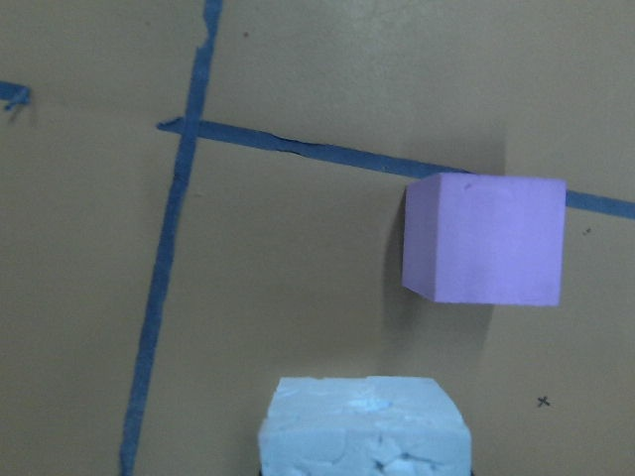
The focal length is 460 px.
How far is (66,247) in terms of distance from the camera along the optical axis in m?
0.254

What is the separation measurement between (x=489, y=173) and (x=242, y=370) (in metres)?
0.185

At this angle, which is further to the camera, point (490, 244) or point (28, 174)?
point (28, 174)

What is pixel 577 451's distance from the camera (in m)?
0.281

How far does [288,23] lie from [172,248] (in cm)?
14.4

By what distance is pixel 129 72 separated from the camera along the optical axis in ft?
0.836

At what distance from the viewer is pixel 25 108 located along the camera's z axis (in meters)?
0.251

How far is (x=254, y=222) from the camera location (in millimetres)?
262

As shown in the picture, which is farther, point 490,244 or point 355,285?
point 355,285

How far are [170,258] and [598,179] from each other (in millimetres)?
258

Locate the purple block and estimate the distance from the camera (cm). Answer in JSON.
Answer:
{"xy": [486, 239], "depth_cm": 21.1}

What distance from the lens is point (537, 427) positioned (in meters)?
0.278

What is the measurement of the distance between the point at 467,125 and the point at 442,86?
27 mm

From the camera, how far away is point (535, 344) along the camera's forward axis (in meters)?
0.277

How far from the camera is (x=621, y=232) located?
28.0 centimetres

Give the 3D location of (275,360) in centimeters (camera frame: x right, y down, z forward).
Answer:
(-2.5, 7.2, 26.5)

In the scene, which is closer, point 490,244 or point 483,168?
point 490,244

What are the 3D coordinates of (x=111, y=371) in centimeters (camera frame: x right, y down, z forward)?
(-11.6, 7.6, 25.8)

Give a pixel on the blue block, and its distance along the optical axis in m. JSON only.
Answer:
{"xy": [361, 426], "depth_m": 0.154}
